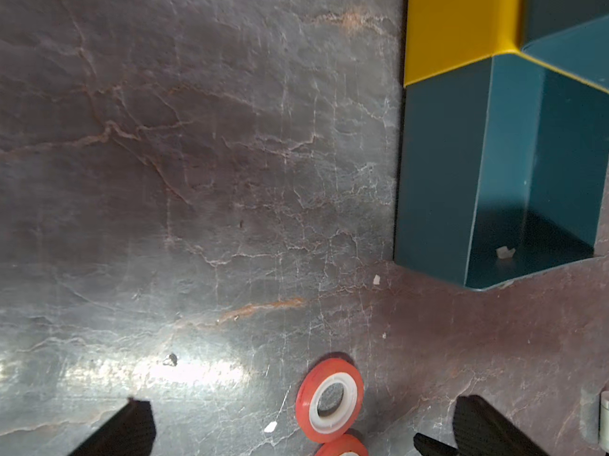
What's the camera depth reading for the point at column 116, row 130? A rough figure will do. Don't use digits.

Six inches.

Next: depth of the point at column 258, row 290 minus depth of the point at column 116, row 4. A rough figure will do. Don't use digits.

Two inches.

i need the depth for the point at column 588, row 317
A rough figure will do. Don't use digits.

Eighteen inches.

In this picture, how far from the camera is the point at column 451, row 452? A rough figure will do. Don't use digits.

Nine inches.

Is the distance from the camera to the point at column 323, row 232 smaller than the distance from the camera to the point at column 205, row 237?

No.

